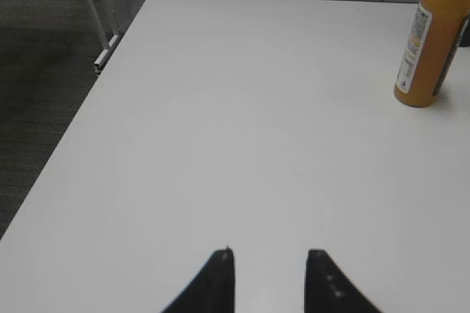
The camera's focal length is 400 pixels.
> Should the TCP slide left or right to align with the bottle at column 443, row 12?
Hmm, right.
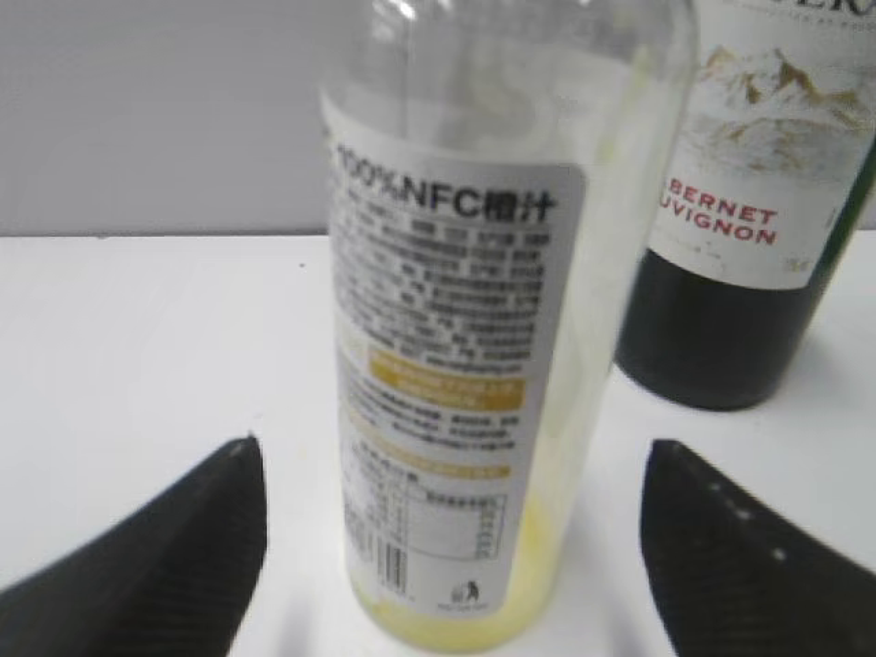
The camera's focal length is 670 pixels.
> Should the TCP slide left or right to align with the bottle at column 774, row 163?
Hmm, right.
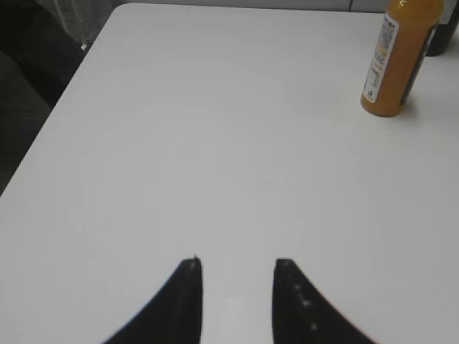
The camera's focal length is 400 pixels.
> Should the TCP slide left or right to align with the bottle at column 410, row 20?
Hmm, right.
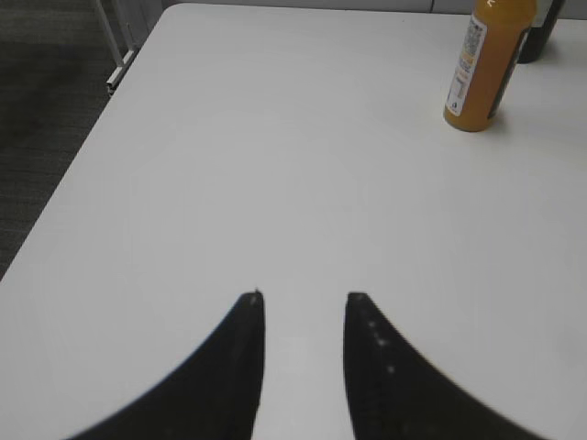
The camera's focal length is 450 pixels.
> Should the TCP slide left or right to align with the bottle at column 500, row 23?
Hmm, right.
